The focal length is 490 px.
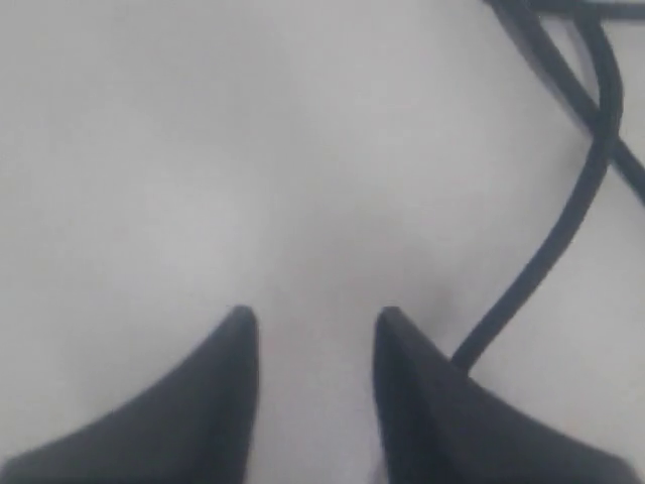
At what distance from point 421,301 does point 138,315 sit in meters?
0.11

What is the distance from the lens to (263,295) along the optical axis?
0.19 metres

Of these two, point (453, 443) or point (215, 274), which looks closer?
point (453, 443)

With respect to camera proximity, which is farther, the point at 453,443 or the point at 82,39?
the point at 82,39

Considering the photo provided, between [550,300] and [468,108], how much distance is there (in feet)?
0.26

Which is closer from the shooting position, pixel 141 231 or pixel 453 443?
pixel 453 443

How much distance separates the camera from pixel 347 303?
187 mm

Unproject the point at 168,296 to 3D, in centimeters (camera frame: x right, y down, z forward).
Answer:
(-5.7, 2.9, 18.7)

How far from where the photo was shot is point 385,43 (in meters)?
0.20

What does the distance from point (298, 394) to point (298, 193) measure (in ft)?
0.25

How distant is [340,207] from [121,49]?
0.10m

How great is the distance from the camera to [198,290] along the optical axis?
18.7 cm

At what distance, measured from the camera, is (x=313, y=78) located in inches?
7.64

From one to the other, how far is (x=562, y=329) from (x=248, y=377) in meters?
0.14

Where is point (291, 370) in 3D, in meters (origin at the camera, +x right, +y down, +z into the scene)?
(-0.011, 0.056, 0.185)

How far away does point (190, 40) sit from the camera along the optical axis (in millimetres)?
195

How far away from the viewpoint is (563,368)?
18.6 centimetres

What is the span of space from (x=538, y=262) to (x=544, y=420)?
0.06 metres

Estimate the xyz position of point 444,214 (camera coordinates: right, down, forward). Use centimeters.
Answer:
(4.8, -0.2, 19.0)

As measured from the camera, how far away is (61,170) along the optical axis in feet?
0.62

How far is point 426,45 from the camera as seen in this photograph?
19.5 cm
